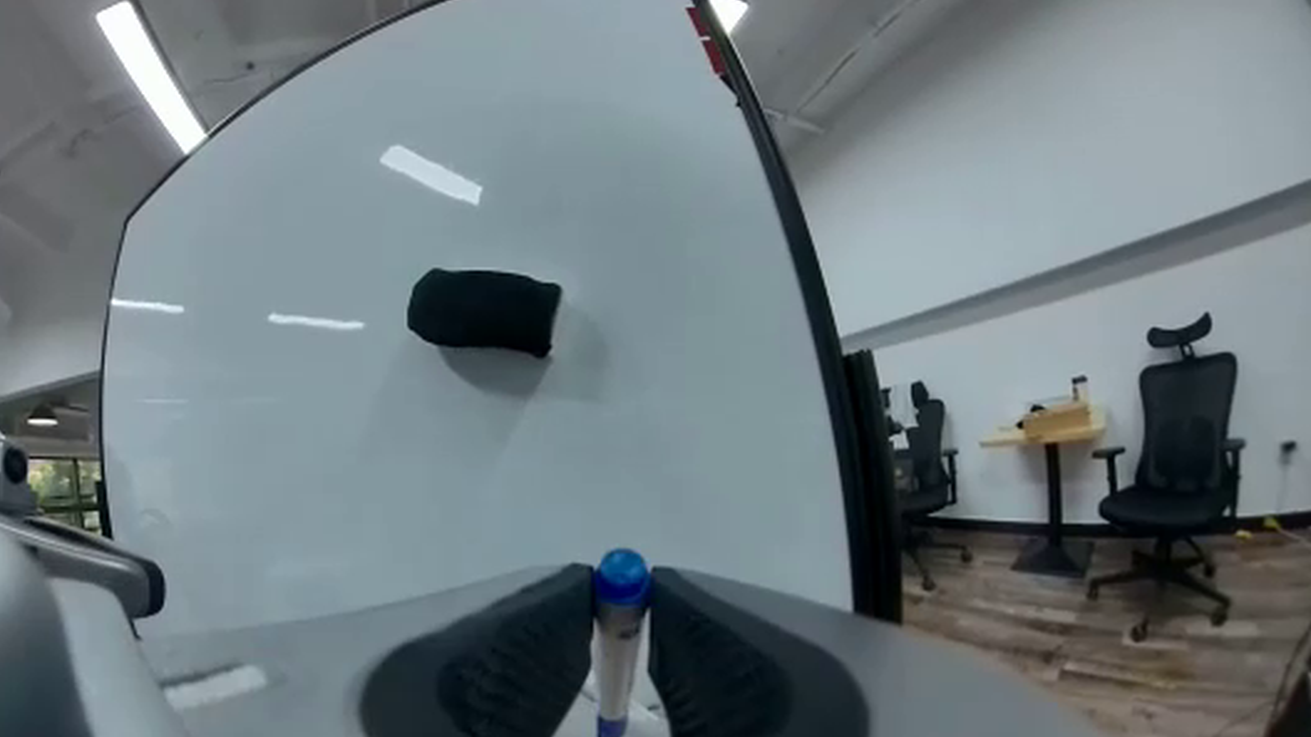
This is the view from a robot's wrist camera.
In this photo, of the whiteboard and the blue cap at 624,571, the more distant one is the whiteboard.
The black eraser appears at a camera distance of 9.8 in.
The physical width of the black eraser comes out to 2.1 in.
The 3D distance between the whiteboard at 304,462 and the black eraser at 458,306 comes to 9.0 in.
